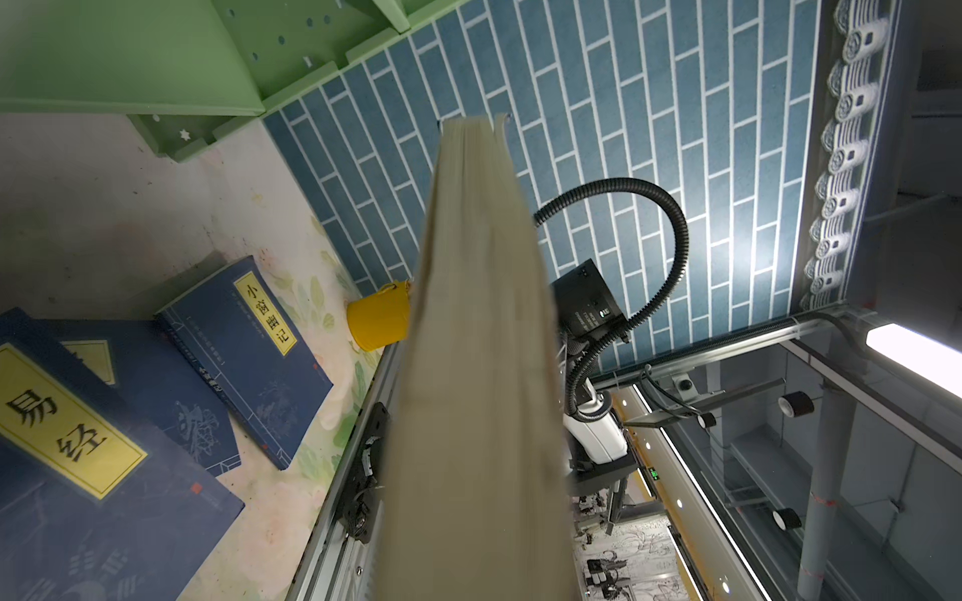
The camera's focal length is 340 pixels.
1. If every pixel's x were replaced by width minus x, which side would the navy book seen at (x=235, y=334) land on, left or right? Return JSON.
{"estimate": "right"}
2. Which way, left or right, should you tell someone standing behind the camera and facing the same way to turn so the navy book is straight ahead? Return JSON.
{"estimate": "left"}
